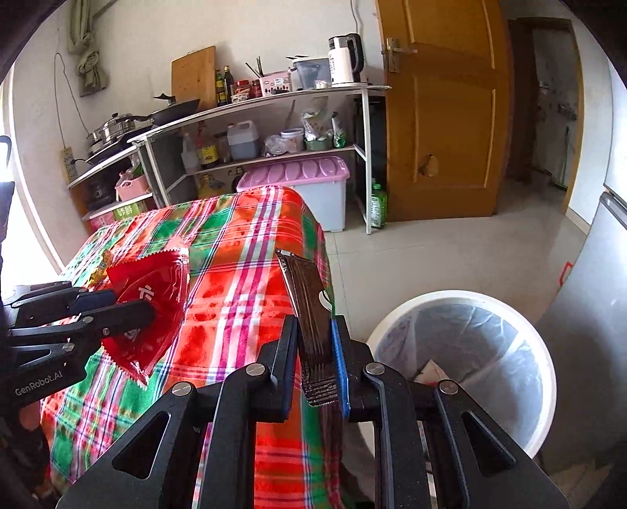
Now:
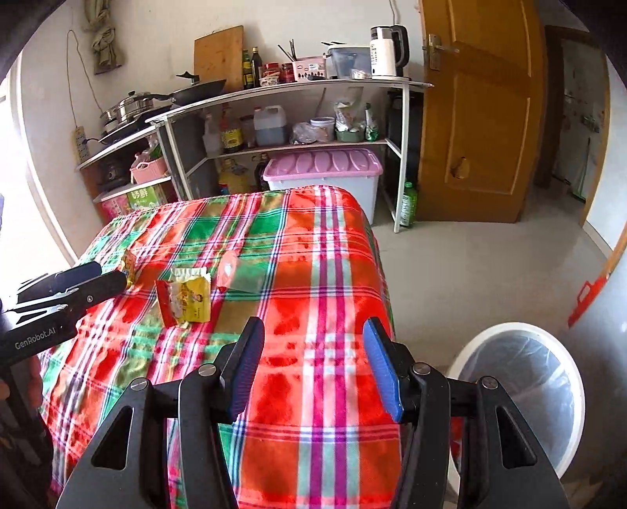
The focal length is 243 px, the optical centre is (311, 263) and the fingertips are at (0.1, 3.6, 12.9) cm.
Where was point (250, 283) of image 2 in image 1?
[194, 264]
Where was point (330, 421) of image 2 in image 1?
[232, 362]
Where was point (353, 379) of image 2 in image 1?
[256, 328]
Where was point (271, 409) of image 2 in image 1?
[190, 354]
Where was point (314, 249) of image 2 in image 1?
[248, 235]
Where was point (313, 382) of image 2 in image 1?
[224, 331]
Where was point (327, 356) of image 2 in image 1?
[238, 311]
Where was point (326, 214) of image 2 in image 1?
[266, 208]
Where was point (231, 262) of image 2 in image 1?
[184, 251]
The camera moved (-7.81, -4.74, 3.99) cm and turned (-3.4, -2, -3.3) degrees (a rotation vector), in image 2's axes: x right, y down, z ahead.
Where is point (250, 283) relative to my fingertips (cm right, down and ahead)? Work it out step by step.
In image 1: (194, 264)
Lens distortion: too large to triangulate
Depth by eye ~ 25.9 cm
Right of the camera ~ -6.8 cm
Down from the camera ~ 2.2 cm
Offset = (right, down, depth) - fingertips = (-6.8, 2.2, 25.9) - (0.1, 3.6, 12.9) = (-6.9, -1.4, 13.0) cm
Between the fingers? no
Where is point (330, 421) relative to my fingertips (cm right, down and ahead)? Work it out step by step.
In image 1: (232, 362)
Lens distortion: too large to triangulate
Depth by eye ~ 15.0 cm
Right of the camera ~ 1.4 cm
Down from the camera ~ 11.6 cm
Offset = (right, down, depth) - fingertips = (1.4, 11.6, 15.0) - (0.1, 3.6, 12.9) = (1.3, 8.0, 2.1) cm
Between the fingers? no
